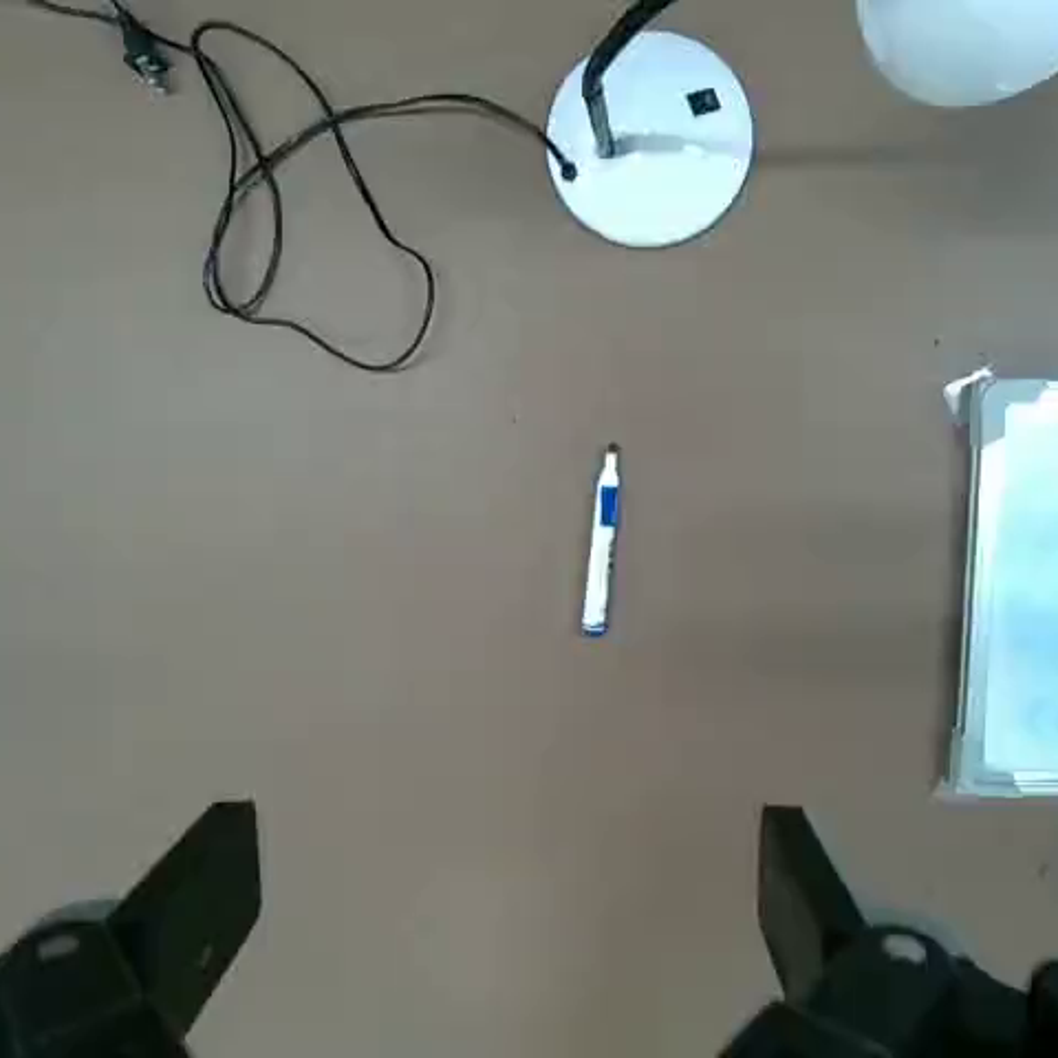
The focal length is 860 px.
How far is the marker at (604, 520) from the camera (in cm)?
61.6
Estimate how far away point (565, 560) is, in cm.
62.0
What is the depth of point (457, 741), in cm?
63.5
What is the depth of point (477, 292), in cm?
60.4
